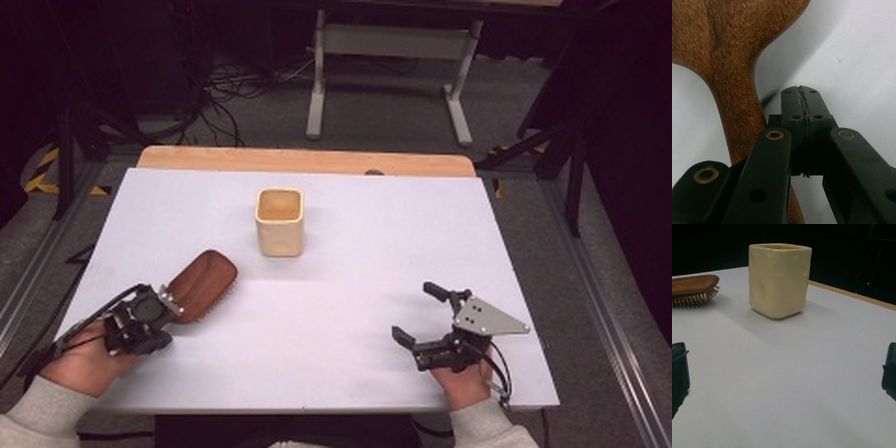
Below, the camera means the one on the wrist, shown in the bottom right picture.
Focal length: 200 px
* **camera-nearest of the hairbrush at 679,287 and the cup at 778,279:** cup
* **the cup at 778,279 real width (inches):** 3.9
